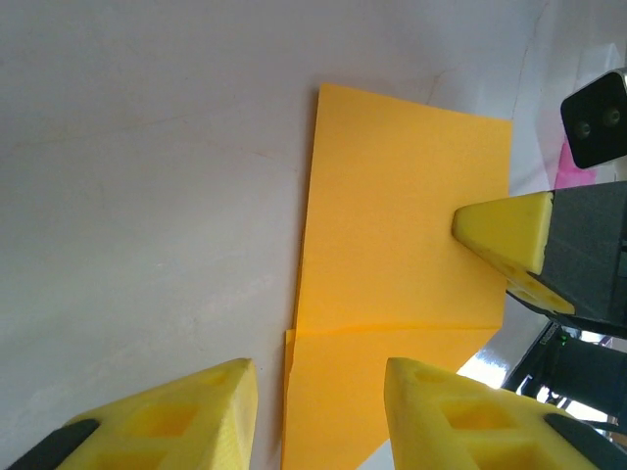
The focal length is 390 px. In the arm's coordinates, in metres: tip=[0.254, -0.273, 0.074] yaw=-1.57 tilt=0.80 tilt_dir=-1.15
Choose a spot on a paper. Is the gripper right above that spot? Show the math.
Paper: pixel (390, 288)
Spot straight below the gripper: (206, 315)
Gap right in the image ≈ 0.075 m
Gap up in the image ≈ -0.001 m
Image right, in the arm's axes = (cos(yaw), sin(yaw)) = (cos(-1.57), sin(-1.57)) = (0.001, -1.000)
Image up, in the arm's axes = (-sin(yaw), cos(yaw)) = (1.000, 0.001)
Move = gap right · image right + gap up · image up = 0.075 · (0.001, -1.000) + (-0.001) · (1.000, 0.001) = (-0.001, -0.075) m
Goal = tip + move = (0.254, -0.273) + (-0.001, -0.075) = (0.253, -0.348) m
Distance to move = √((-0.001)² + (-0.075)²) = 0.075 m
Lined up (within 0.02 m)? 0.075 ≥ 0.02, so no
